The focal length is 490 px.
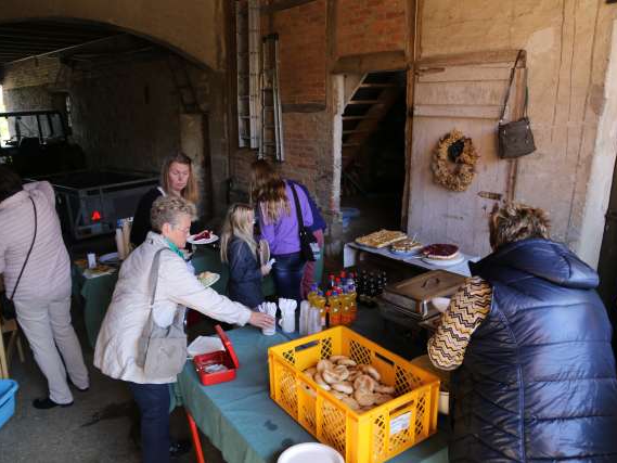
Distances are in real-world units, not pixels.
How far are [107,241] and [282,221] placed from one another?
21.4 feet

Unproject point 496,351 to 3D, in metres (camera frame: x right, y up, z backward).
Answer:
(0.72, -0.46, -1.89)

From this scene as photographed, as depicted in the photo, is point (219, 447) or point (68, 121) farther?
point (68, 121)

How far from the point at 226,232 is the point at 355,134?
5026 millimetres

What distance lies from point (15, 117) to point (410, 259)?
12.7m

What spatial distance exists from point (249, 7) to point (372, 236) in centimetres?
441

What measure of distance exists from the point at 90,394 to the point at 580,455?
3.96 m

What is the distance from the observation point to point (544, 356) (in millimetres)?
1823

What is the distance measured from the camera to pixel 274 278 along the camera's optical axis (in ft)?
15.8

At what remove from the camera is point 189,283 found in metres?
2.60

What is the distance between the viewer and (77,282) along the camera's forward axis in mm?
4935

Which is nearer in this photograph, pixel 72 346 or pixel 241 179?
pixel 72 346

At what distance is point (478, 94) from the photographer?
202 inches

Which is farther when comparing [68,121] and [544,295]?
[68,121]

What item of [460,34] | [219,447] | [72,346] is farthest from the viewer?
[460,34]

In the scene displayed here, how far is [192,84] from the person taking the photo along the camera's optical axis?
9.58 meters

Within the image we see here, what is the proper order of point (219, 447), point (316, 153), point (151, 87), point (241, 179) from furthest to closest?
1. point (151, 87)
2. point (241, 179)
3. point (316, 153)
4. point (219, 447)

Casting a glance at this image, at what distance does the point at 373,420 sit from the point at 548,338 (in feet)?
2.40

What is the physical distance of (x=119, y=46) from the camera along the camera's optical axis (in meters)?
11.1

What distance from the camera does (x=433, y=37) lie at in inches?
215

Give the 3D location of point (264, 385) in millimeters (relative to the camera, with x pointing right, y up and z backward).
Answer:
(-236, -817, -2609)

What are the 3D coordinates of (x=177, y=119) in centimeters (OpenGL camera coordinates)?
(-276, 234, -1032)

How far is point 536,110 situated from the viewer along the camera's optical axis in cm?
475
